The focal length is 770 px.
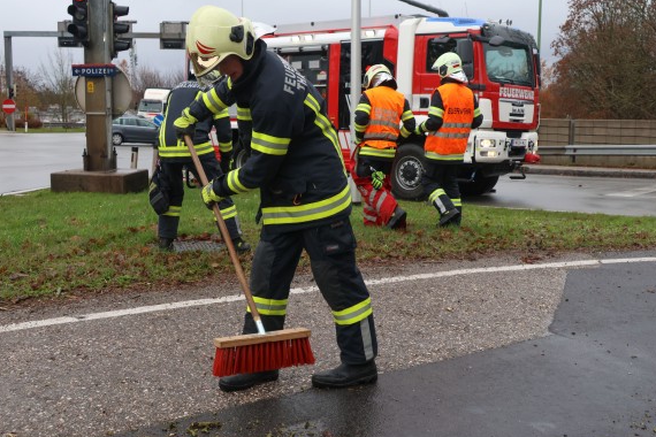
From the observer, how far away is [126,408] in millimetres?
3594

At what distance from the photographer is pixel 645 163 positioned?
22.8 m

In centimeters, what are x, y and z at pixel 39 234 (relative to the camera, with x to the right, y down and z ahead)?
(-295, 16, 793)

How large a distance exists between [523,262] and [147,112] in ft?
125

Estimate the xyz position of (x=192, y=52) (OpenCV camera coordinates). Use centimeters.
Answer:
(-65, -80, 373)

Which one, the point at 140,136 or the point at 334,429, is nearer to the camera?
the point at 334,429

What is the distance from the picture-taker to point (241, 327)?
15.8 ft

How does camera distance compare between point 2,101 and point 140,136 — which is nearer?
point 140,136

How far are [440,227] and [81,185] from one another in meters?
6.26

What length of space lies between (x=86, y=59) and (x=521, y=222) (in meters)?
7.60

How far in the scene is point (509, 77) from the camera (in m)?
13.4

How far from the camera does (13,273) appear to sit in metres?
6.12

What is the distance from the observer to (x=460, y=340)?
465cm

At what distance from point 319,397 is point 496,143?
32.2 ft

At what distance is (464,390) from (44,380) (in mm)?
2122

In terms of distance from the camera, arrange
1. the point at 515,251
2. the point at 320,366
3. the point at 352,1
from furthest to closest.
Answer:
the point at 352,1
the point at 515,251
the point at 320,366

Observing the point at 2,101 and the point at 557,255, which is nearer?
the point at 557,255

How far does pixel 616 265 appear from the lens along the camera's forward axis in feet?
22.7

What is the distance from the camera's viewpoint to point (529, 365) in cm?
425

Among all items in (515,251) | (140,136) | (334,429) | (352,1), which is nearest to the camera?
(334,429)

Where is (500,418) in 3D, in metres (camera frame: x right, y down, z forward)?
(0.79, 0.92, 3.55)

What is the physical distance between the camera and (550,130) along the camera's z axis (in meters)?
24.5

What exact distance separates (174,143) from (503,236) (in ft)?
11.8
